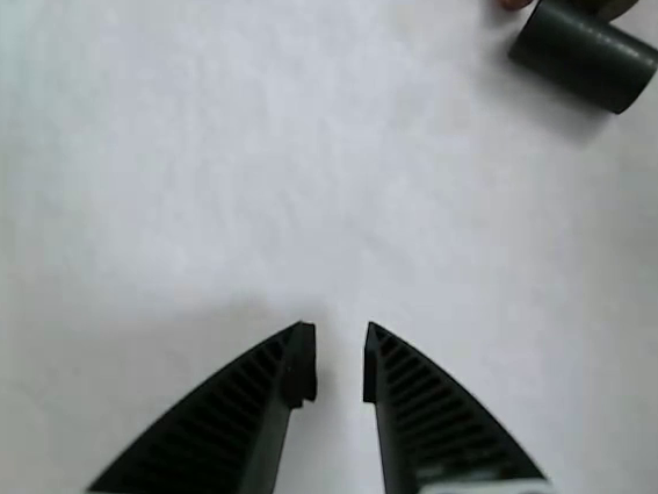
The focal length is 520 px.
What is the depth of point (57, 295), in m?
0.144
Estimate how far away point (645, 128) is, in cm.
14.6
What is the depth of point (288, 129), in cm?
14.9
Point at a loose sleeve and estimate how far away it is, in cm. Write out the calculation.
Location: (584, 54)
Edges: (526, 24), (645, 88)
Span in pixels = √((645 − 526)² + (88 − 24)²) = 135 px
Physical span ≈ 3.3 cm
Distance = focal length × physical span / span in pixels = 520 × 3.3 / 135 = 12.7 cm
